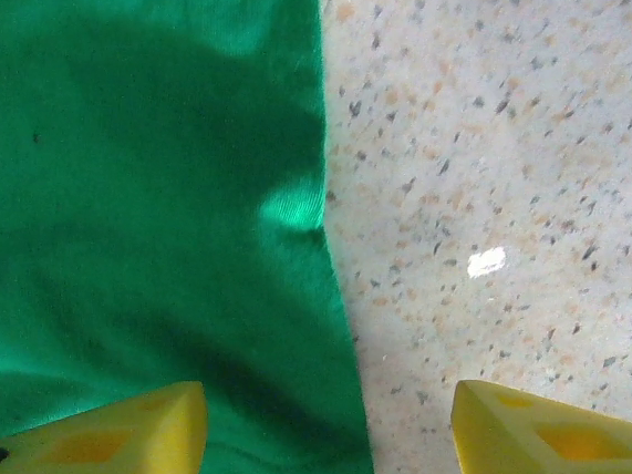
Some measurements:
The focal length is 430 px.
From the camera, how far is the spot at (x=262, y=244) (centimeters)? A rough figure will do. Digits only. 12
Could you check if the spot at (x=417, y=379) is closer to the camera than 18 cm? yes
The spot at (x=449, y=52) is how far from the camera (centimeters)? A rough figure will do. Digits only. 10
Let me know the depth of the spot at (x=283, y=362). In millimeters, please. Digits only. 127
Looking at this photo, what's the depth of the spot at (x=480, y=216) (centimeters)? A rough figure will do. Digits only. 11
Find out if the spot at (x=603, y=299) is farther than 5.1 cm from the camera yes
